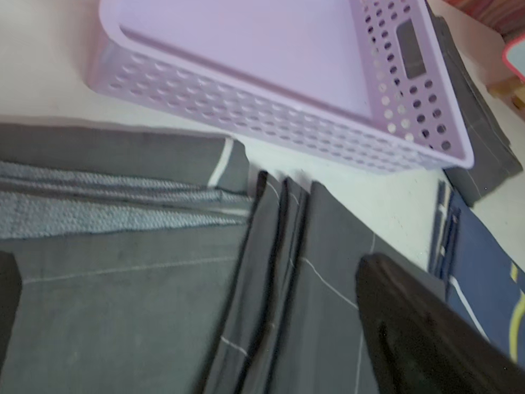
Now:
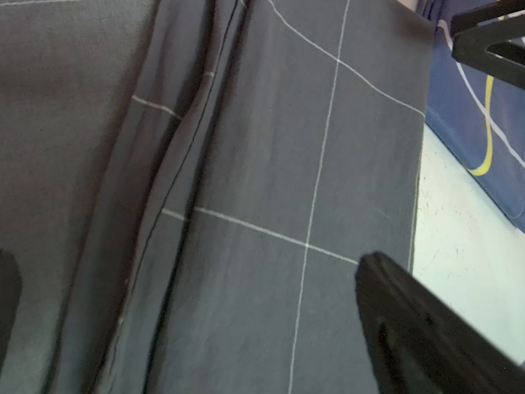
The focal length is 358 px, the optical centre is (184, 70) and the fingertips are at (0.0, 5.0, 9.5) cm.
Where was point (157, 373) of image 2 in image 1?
out of view
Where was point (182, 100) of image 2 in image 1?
[252, 343]
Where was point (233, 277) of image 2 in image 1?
out of view
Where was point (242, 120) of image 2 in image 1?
[293, 364]
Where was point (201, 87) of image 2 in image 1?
[265, 334]
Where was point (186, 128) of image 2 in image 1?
[255, 368]
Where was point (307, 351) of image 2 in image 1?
out of view
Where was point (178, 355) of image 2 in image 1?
out of view
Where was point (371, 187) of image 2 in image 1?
out of view
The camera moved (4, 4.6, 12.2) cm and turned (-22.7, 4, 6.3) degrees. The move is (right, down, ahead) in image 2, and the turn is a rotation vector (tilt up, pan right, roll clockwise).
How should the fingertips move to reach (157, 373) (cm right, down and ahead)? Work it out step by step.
In image 1: out of view, so can't triangulate
Estimated depth ≈ 14.3 cm
Right of the camera ≈ -1.1 cm
Down from the camera ≈ 11.3 cm
Offset = (right, down, depth) - fingertips = (-1.1, 11.3, 14.3) - (0.0, 5.0, 9.5) = (-1.1, 6.3, 4.8) cm
Between the fingers? no
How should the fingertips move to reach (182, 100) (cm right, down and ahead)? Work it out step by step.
In image 1: (252, 343)
Lens distortion: small, but non-square pixels can throw off triangulation
Estimated depth ≈ 16.2 cm
Right of the camera = (x - centre x) * depth / focal length = (182 - 184) * 16.2 / 358 = -0.1 cm
Down from the camera = (y - centre y) * depth / focal length = (100 - 70) * 16.2 / 358 = 1.4 cm
Offset = (right, down, depth) - fingertips = (-0.1, 1.4, 16.2) - (0.0, 5.0, 9.5) = (-0.1, -3.6, 6.7) cm
Between the fingers? no
